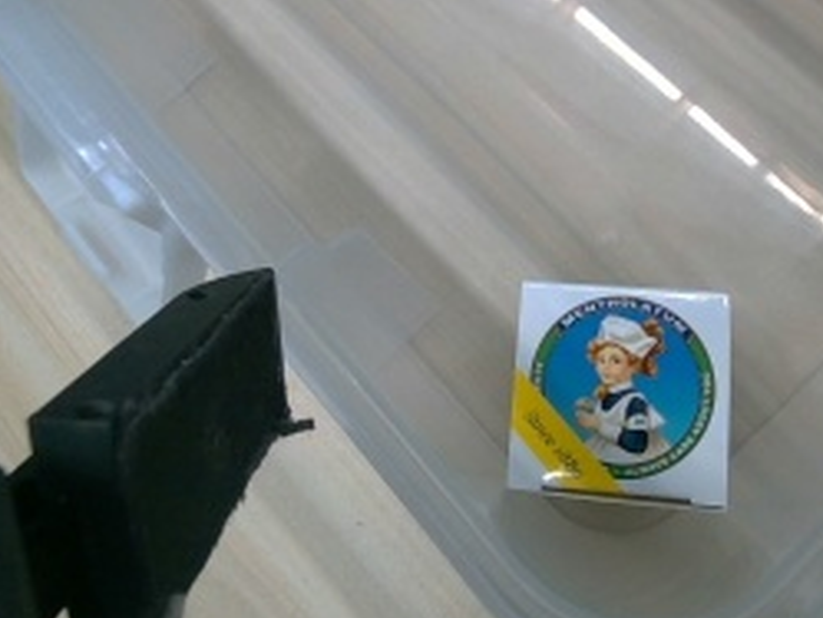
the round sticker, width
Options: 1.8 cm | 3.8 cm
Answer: 3.8 cm
